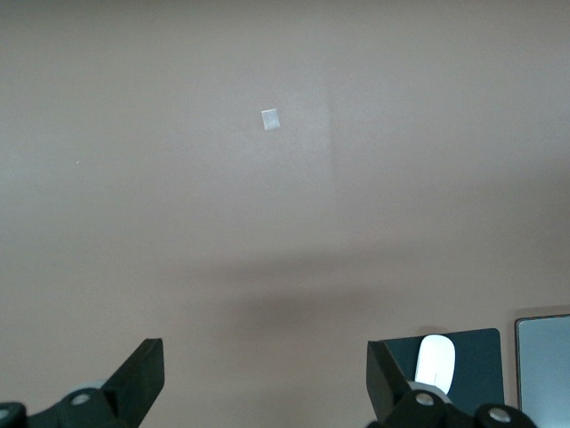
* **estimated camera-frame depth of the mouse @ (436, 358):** 0.561 m
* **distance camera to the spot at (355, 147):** 0.547 m
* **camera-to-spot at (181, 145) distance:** 0.554 m
